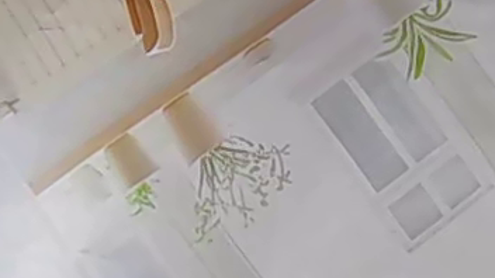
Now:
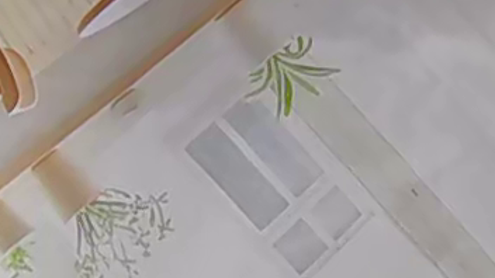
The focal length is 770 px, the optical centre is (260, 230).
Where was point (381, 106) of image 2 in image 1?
out of view
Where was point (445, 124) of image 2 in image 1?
out of view
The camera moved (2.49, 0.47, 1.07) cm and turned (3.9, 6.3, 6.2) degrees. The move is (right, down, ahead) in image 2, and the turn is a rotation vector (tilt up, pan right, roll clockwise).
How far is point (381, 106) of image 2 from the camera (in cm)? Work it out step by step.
Match in image 1: out of view, so can't triangulate
Estimated depth ≈ 69.6 cm
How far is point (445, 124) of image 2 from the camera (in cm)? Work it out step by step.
Match in image 1: out of view, so can't triangulate
Estimated depth ≈ 71.3 cm
